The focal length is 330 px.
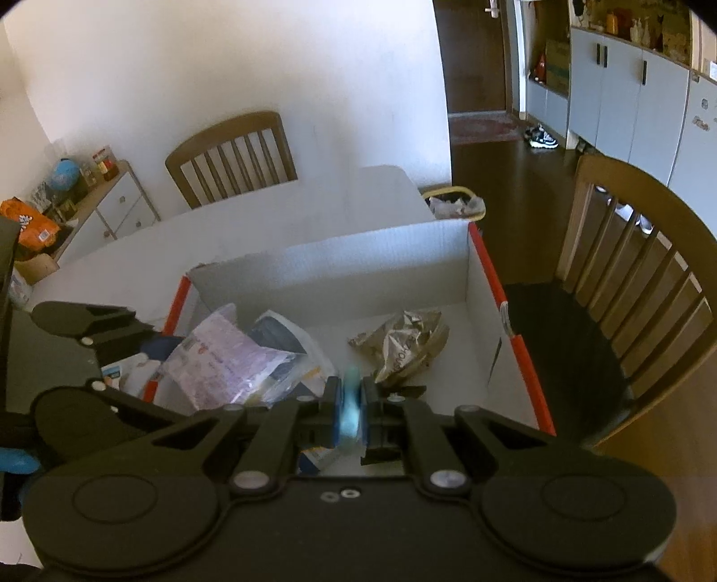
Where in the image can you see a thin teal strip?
[350, 414]

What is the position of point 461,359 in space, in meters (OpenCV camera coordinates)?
(0.105, 0.051, 0.301)

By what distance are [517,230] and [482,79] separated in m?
1.739

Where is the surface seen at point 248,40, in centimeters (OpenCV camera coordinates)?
(-34.2, -89.1, 81.8)

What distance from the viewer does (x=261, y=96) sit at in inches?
38.90

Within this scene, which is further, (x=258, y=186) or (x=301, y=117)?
(x=258, y=186)

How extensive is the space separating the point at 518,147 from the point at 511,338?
244.9 centimetres

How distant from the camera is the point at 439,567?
0.118 feet

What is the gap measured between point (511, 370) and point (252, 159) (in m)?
1.192

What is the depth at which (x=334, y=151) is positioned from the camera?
3.881 feet

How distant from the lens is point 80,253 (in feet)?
2.637

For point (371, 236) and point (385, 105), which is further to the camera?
point (385, 105)

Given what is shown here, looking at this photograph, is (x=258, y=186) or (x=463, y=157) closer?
(x=258, y=186)

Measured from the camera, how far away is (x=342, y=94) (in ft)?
3.327

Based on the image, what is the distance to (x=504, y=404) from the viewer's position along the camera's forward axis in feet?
0.740

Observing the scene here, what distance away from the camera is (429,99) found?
1032 mm

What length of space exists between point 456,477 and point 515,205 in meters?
1.888

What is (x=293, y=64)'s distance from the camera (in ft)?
2.981
